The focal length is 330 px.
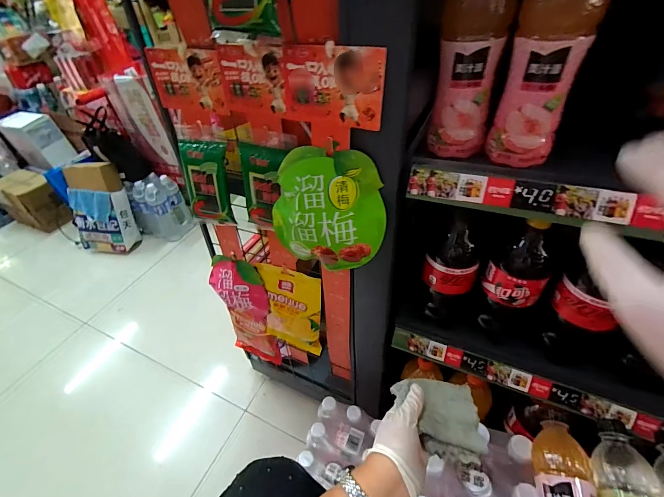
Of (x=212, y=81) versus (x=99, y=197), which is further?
(x=99, y=197)

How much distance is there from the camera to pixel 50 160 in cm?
179.9

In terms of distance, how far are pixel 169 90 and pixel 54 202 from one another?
5.830ft

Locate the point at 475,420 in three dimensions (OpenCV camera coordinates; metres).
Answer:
(0.184, 0.223, 0.448)

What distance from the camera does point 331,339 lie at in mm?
700

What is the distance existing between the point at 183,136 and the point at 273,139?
173mm

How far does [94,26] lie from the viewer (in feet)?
4.278

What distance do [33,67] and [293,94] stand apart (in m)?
2.317

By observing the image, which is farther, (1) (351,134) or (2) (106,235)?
(2) (106,235)

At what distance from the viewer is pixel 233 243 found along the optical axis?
24.65 inches

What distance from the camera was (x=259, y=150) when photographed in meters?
0.459

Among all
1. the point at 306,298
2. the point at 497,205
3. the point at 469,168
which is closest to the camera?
the point at 497,205

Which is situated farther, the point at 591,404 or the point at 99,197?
the point at 99,197

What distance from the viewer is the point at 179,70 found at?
1.431 feet

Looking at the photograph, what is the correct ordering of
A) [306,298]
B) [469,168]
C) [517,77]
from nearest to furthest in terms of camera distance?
[517,77], [469,168], [306,298]

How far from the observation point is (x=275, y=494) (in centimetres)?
41.0

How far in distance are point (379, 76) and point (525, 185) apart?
195mm

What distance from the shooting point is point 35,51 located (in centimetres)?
172.6

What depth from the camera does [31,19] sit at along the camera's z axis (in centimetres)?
180.1

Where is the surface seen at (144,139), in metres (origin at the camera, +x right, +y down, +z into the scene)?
(-0.864, -0.505, 1.455)

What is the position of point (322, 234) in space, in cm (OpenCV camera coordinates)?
(-1.3, -1.9, 44.3)

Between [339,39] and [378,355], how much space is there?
1.798 ft

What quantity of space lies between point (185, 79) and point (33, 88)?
204.2 centimetres
